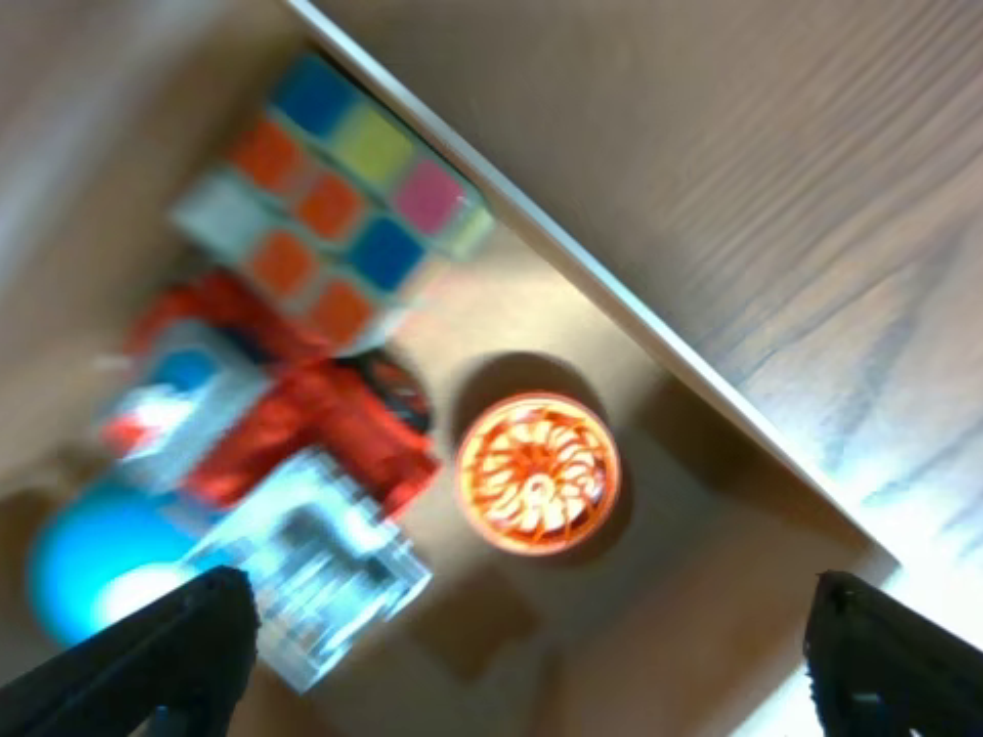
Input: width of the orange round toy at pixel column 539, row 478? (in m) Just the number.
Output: 0.05
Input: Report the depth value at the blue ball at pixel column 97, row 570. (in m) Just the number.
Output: 0.18
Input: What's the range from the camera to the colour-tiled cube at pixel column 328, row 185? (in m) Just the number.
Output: 0.17
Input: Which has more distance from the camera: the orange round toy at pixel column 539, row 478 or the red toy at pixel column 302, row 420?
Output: orange round toy
